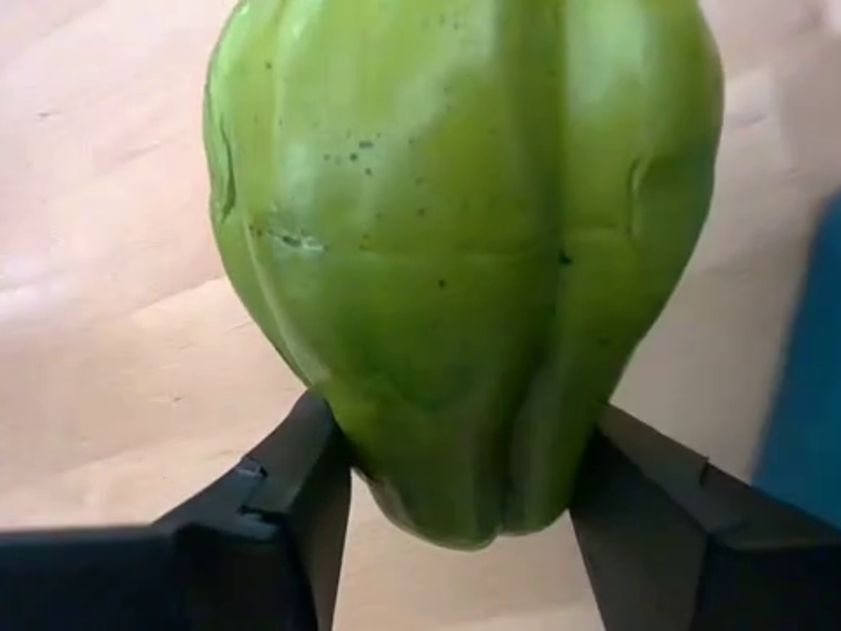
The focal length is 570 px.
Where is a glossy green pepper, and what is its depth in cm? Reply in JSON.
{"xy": [463, 142], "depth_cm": 5.8}
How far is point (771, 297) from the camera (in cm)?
15.9
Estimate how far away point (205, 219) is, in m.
0.192
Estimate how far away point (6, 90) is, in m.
0.199
